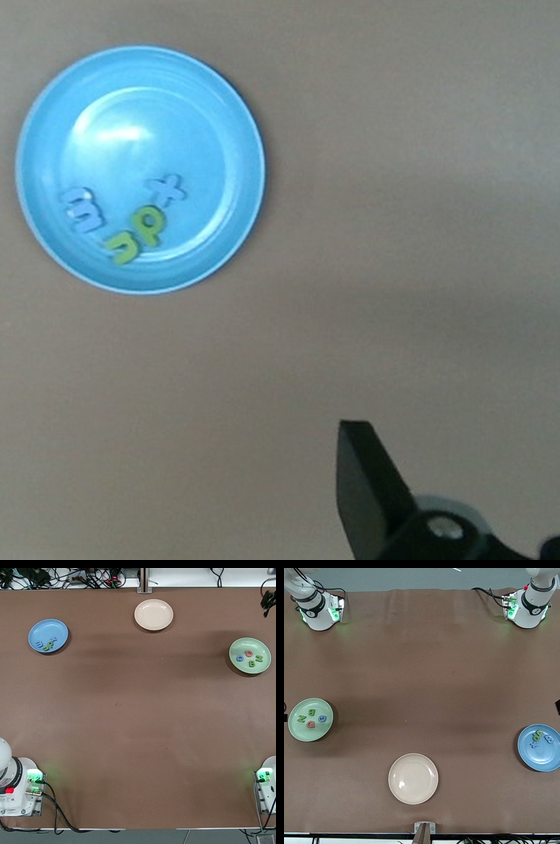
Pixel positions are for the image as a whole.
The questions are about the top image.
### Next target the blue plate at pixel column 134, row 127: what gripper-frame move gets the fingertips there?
3.6 cm to the left, then 10.3 cm up, then 37.4 cm forward

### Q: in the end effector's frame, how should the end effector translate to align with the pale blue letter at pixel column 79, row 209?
8.1 cm to the left, then 3.5 cm up

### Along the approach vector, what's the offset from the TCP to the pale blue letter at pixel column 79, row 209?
37.0 cm

